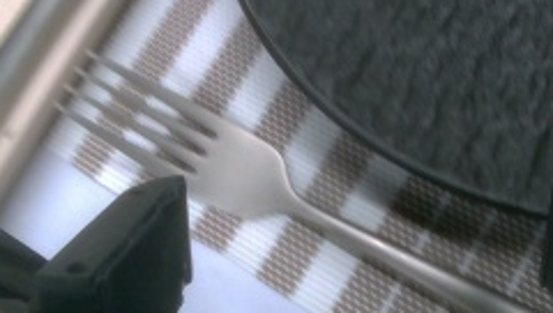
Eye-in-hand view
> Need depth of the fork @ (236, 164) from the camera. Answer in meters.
0.148 m
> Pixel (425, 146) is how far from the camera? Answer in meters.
0.118 m
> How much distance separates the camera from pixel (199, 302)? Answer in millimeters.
143 mm
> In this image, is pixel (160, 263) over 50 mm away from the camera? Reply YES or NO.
YES
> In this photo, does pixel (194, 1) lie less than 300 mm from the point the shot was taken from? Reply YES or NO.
YES
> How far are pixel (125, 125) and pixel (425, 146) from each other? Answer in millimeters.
90 mm
